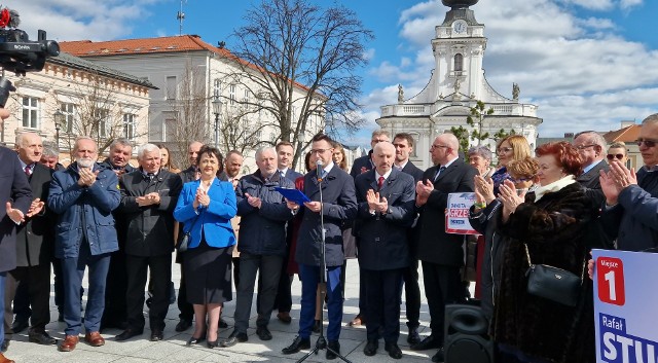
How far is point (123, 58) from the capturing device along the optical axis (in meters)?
51.5

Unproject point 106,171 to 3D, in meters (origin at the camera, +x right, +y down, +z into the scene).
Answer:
(-2.42, -0.11, 5.52)

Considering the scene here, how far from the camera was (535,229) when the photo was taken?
11.9 ft

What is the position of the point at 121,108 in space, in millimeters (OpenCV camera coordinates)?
(-11691, -4120, 28625)

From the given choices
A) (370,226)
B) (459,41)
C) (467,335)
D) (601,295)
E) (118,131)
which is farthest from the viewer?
(459,41)

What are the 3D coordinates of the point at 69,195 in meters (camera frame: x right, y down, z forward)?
(-2.65, 0.15, 5.17)

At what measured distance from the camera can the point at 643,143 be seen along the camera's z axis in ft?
11.0

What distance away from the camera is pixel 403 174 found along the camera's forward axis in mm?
5434

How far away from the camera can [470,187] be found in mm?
5207

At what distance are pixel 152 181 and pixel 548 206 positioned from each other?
4172 mm

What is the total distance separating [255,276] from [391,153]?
2.06 meters

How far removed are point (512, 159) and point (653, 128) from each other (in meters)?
1.75

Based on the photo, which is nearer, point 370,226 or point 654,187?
point 654,187

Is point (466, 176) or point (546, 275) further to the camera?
point (466, 176)

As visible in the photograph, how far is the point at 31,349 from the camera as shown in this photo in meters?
5.25

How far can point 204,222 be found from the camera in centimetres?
540

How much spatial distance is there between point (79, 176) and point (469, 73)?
71127 millimetres

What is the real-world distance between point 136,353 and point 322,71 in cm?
2596

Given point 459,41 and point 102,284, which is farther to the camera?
point 459,41

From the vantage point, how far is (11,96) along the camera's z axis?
71.2 ft

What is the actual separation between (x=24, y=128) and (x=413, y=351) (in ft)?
97.1

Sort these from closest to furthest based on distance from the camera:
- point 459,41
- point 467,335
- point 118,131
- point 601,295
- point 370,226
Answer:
point 601,295 → point 467,335 → point 370,226 → point 118,131 → point 459,41

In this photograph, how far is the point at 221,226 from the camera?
18.0 ft
